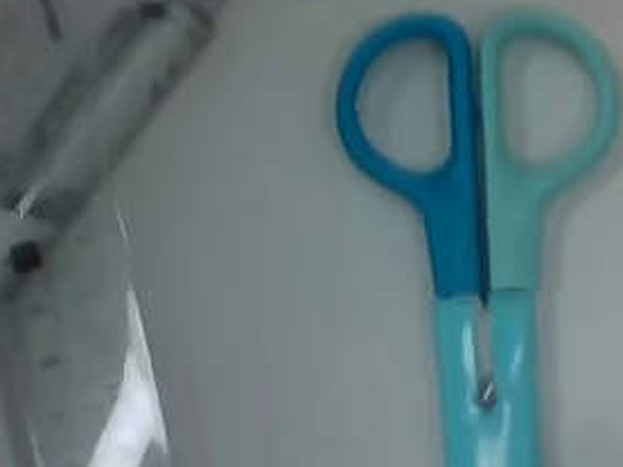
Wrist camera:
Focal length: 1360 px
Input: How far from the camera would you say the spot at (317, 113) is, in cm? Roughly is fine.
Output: About 26 centimeters.
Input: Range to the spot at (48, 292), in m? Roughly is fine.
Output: About 0.26 meters.
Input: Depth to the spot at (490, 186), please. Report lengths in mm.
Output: About 250 millimeters.
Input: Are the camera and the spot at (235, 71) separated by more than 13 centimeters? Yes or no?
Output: Yes.
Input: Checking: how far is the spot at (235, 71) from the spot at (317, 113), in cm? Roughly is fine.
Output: About 2 centimeters.
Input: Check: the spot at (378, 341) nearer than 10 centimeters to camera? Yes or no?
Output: No.
